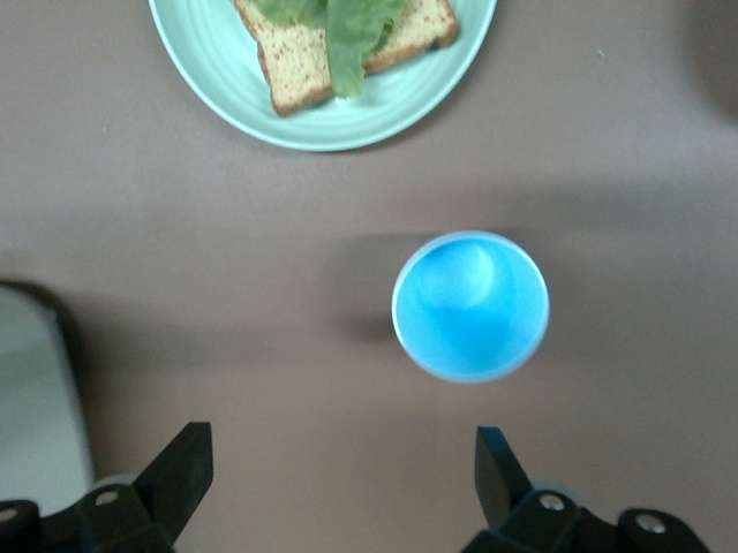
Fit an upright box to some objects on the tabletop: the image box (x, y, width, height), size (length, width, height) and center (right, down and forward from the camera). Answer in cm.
1. blue cup: [392, 230, 157, 154], [7.8, 6.6, 7.9], [5.7, 1.3, 26.5] cm

